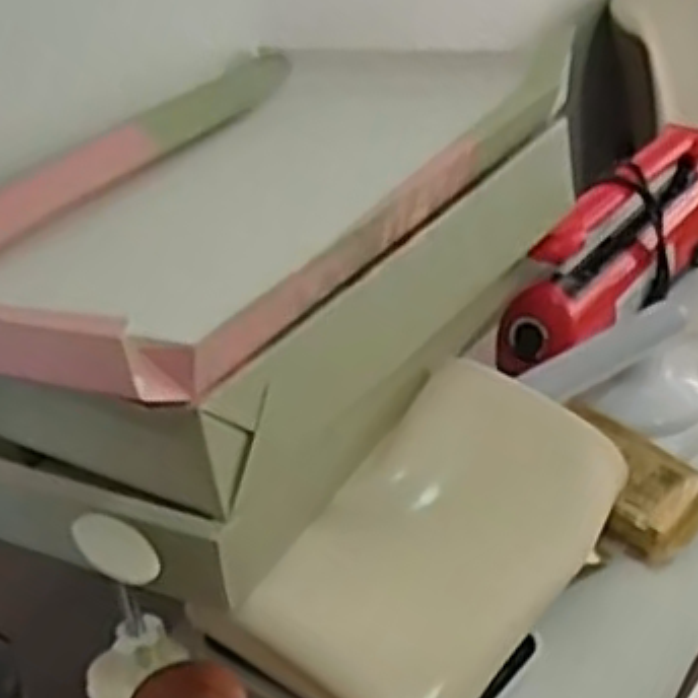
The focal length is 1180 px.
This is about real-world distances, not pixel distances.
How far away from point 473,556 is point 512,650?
0.06 m

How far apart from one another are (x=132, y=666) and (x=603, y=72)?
1.11 metres

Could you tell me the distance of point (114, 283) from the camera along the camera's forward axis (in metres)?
0.90

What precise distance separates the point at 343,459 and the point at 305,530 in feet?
0.16

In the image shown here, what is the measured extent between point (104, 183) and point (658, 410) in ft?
1.44

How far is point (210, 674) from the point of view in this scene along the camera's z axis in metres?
0.60

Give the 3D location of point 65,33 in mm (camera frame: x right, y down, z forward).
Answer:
(-201, -221, 883)

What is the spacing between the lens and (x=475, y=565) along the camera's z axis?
0.67m

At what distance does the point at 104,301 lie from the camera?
35.37 inches

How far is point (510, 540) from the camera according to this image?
0.68m

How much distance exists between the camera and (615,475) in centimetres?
72.6

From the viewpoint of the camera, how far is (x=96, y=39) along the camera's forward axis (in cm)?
91.8

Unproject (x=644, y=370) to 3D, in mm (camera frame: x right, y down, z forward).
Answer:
(214, 17, 852)

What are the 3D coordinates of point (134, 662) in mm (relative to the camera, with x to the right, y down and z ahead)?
(-120, 175, 640)

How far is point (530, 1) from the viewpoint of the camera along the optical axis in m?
1.40

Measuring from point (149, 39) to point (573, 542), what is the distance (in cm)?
54.5

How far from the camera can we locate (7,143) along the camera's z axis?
867 mm
